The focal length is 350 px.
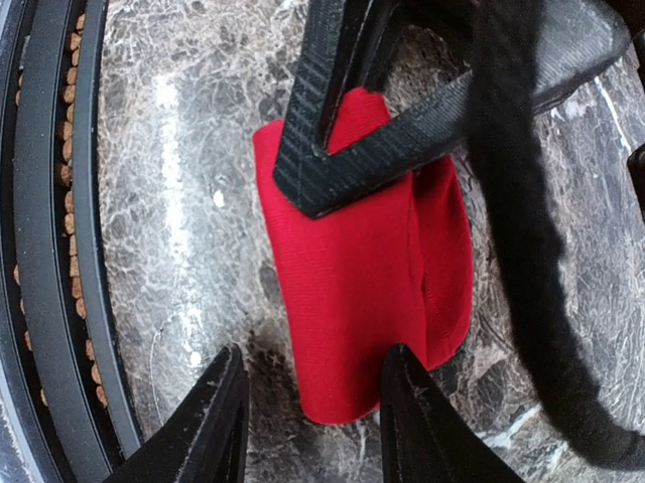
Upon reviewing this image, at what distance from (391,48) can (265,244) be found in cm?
7.0

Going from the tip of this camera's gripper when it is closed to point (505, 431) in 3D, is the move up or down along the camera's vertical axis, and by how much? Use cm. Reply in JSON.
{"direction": "down", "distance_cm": 4.6}

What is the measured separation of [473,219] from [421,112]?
6.3 centimetres

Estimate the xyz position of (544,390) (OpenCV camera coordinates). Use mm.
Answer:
(96, 62, 112)

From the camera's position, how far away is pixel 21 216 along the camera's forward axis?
3.75 inches

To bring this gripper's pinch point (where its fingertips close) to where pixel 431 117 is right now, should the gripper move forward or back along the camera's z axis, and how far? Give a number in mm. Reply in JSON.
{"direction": "back", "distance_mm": 21}

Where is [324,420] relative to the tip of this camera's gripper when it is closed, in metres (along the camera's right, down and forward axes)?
(0.002, 0.018, 0.004)

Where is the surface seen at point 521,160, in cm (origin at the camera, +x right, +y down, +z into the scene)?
(7.9, -3.1, 11.2)

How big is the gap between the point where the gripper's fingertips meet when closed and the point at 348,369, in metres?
0.009

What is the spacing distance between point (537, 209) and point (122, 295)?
0.15 meters

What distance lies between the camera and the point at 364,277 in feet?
0.27

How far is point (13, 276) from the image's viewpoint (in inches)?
3.80

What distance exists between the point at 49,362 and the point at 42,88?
104mm

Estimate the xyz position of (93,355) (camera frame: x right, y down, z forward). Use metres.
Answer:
(-0.078, 0.041, 0.102)

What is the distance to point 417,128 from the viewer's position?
0.06 m

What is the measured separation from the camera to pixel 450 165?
9.6 cm

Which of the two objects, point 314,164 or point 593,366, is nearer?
point 314,164

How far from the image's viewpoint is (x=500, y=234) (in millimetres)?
111

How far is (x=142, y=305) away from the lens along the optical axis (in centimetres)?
10.0

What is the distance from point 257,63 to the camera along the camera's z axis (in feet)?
0.34

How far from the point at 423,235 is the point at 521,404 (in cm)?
8.6

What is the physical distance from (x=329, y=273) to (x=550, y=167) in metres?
0.10

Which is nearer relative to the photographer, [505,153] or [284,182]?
[284,182]

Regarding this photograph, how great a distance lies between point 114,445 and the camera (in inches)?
3.87
